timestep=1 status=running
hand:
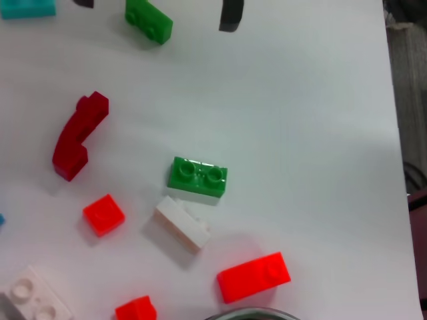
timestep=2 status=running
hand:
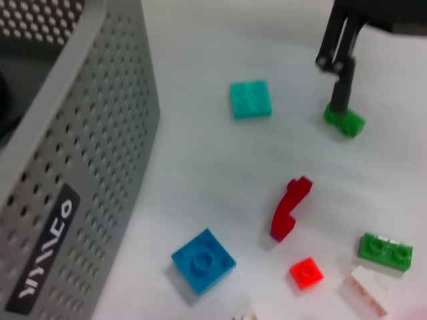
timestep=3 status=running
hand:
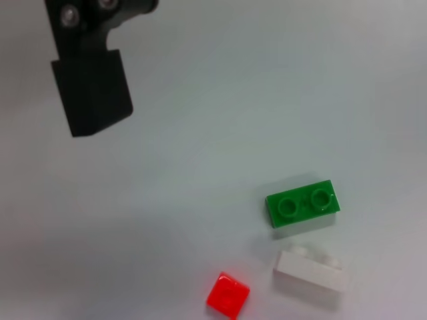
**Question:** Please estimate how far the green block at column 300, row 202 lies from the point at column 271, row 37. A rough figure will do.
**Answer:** 9 centimetres

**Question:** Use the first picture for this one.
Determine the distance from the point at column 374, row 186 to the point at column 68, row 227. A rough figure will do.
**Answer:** 19 centimetres

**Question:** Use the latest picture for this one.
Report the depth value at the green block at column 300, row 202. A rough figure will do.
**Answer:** 19 centimetres

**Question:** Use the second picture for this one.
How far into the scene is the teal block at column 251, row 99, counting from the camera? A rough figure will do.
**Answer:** 33 centimetres

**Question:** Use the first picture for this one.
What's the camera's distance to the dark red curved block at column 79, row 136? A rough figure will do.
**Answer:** 22 centimetres

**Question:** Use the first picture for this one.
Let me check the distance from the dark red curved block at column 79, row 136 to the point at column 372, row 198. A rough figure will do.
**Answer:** 18 centimetres

